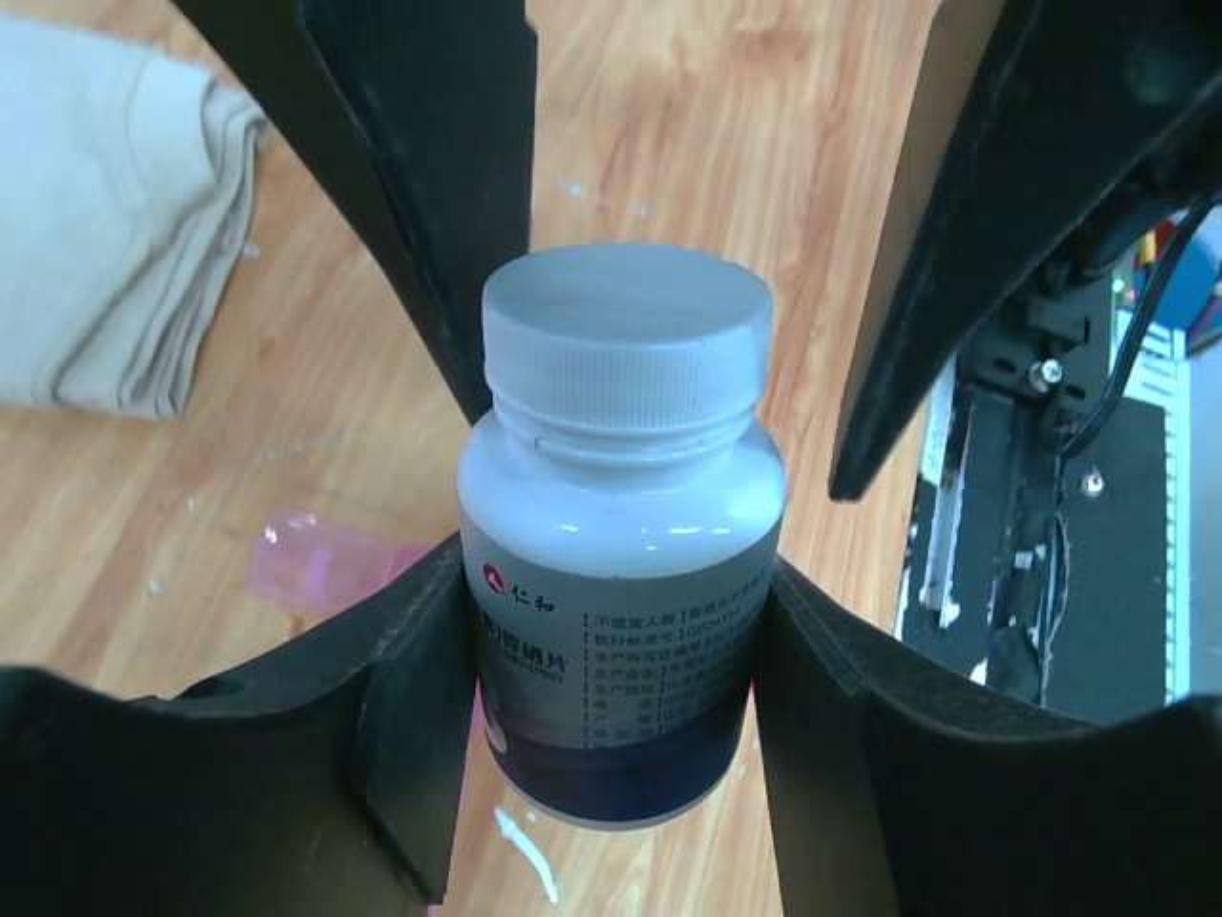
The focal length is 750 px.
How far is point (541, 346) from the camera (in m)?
0.087
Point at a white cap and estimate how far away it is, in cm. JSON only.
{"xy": [608, 335], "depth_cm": 8.6}
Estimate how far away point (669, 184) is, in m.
0.339
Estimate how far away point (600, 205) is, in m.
0.328
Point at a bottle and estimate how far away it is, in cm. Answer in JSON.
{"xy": [621, 472], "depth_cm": 9.3}
